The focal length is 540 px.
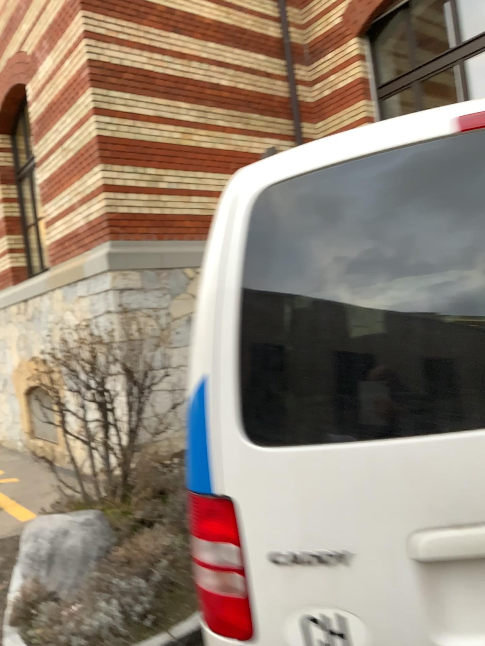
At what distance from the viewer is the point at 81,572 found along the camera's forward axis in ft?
9.56

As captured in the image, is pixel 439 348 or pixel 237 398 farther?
pixel 237 398

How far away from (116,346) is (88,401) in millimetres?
415

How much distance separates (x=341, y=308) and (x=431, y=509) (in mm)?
409

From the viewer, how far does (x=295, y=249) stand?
45.1 inches

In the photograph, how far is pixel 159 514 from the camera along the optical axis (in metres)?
3.68

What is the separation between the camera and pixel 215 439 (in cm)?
115

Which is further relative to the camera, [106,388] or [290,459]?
[106,388]

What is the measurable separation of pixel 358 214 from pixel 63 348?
2.92m

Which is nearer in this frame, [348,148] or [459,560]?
[459,560]

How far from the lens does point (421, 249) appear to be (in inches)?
42.2

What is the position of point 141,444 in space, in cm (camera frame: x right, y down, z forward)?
(-77, 99, 416)

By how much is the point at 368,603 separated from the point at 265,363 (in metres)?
0.49

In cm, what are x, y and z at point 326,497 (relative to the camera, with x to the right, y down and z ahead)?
(16, 35, 104)

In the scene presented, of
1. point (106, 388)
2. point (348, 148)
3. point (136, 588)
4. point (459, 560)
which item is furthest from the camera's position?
point (106, 388)

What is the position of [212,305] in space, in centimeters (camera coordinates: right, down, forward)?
(-7, -2, 121)

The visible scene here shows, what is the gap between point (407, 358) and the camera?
1023 millimetres

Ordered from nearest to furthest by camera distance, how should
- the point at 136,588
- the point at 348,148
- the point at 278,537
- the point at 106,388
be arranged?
the point at 278,537 → the point at 348,148 → the point at 136,588 → the point at 106,388

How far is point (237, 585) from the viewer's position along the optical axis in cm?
113

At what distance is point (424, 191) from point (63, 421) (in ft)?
10.7

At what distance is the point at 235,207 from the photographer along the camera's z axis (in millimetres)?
1239

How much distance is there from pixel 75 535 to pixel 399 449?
2.65 metres

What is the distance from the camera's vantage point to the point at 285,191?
1195 millimetres
